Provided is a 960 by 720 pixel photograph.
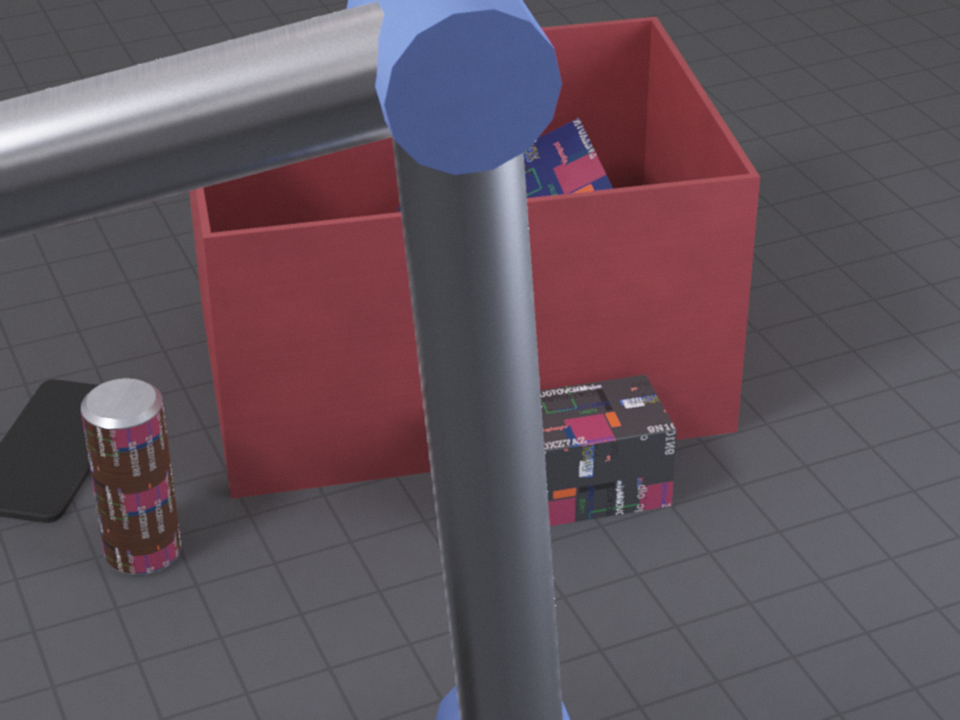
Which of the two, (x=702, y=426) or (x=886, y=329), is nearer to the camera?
(x=702, y=426)

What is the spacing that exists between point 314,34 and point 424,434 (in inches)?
25.36

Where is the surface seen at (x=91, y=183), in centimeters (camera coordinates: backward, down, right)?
(-75.7, -7.0, -15.4)

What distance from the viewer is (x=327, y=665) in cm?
123.3

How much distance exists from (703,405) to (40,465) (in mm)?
489

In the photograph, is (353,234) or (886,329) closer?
(353,234)

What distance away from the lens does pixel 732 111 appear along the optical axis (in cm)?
184.8

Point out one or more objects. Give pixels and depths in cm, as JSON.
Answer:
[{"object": "can", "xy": [132, 476], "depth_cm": 125.1}]

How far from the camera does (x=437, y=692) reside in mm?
1213

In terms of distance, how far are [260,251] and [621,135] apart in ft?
1.36

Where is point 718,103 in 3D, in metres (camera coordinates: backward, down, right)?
(-1.861, -0.251, 0.233)

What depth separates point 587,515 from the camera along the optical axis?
134.6 cm

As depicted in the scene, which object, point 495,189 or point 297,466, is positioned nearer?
point 495,189

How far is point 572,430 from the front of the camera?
1.32m

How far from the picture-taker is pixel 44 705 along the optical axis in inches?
47.47

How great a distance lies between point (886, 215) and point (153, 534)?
74.7 cm

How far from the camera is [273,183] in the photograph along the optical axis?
1524 millimetres

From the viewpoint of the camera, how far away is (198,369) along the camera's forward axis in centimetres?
150.3
